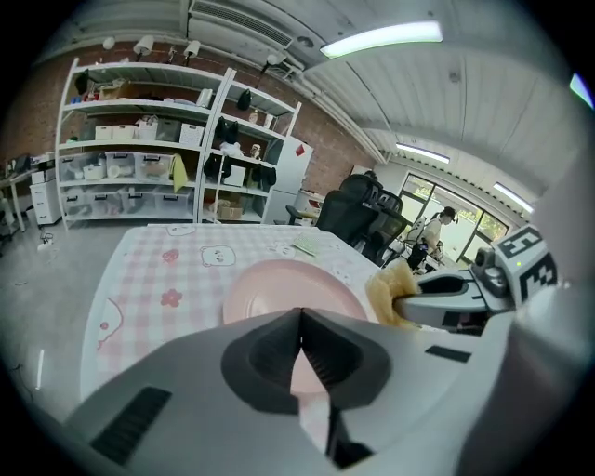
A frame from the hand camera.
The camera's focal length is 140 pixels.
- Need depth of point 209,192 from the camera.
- 188 centimeters
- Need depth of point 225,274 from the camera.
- 25 centimeters
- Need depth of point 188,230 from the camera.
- 33 centimeters
